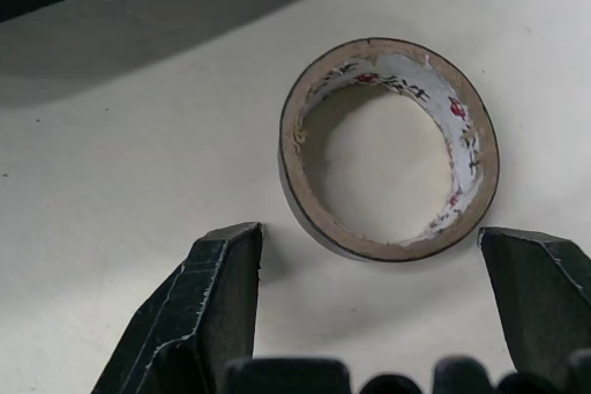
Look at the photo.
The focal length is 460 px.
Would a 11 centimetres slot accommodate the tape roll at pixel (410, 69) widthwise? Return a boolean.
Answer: True
